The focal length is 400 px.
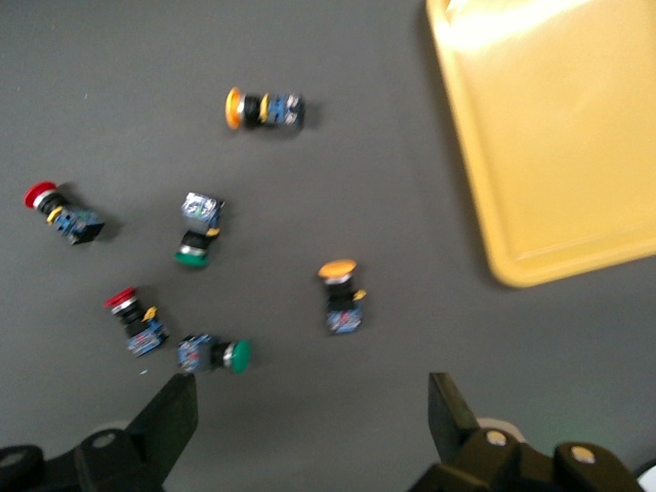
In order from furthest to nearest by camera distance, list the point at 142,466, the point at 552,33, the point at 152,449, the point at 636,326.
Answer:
the point at 636,326, the point at 552,33, the point at 152,449, the point at 142,466

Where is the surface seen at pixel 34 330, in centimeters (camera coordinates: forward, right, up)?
(51.3, -38.7, -10.9)

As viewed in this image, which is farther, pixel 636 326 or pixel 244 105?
pixel 636 326

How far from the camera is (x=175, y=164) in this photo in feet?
1.517

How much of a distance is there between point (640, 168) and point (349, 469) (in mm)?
488

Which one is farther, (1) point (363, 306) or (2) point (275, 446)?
(2) point (275, 446)

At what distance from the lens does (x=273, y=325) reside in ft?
1.589

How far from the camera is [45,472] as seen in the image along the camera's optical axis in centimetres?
9.9

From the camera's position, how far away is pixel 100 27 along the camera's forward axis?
1.457 ft

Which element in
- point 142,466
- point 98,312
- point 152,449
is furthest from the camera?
point 98,312

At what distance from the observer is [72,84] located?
457 mm

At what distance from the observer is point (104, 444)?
0.103 m

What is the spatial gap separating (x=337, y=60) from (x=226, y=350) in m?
0.351

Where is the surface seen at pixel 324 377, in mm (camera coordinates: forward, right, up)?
(490, -8, -161)

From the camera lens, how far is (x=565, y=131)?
0.416m

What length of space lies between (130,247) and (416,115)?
372 millimetres

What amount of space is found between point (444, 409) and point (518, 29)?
16.57 inches

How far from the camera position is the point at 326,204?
454 millimetres

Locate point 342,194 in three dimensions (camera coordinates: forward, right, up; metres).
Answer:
(0.451, 0.014, 0.060)

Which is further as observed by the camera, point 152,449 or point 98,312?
point 98,312

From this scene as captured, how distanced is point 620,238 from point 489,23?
0.871ft

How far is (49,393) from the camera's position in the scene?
52.6 cm

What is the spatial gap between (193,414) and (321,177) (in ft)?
1.102
